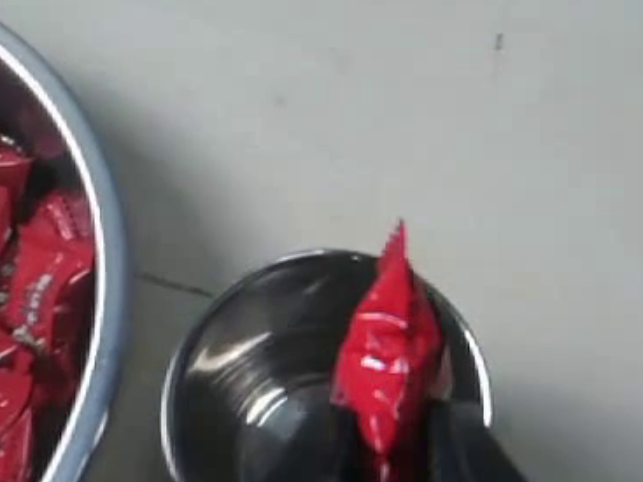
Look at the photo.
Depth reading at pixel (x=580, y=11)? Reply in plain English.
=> The estimated depth of pixel (x=580, y=11) from the camera is 31.3 cm.
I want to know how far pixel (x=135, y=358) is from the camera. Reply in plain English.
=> The estimated depth of pixel (x=135, y=358) from the camera is 25.8 cm.
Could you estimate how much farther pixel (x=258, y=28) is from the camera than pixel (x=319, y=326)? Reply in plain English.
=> The depth of pixel (x=258, y=28) minus the depth of pixel (x=319, y=326) comes out to 10.5 cm.
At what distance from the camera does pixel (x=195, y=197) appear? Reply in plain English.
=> Measured from the camera, pixel (x=195, y=197) is 28.1 cm away.
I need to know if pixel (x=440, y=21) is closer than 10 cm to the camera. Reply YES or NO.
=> NO
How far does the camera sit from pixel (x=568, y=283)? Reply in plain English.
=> Pixel (x=568, y=283) has a depth from the camera of 26.8 cm.
